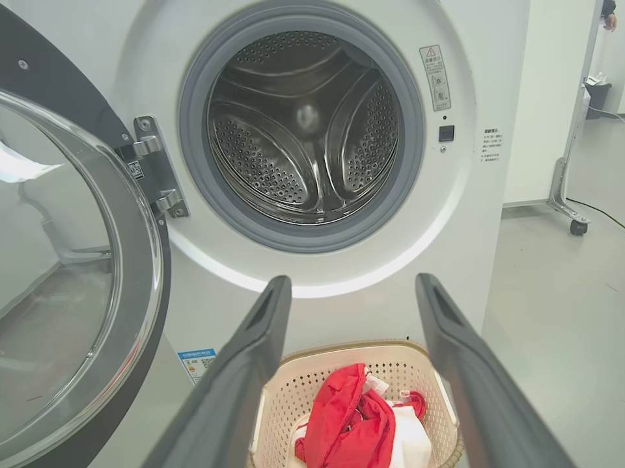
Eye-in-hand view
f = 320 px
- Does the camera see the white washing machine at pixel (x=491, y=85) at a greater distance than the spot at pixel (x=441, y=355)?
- yes
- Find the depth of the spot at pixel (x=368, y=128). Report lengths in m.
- 0.72 meters
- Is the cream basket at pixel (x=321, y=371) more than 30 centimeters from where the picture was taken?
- yes
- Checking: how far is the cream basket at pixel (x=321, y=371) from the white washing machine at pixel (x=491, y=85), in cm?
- 48 centimeters
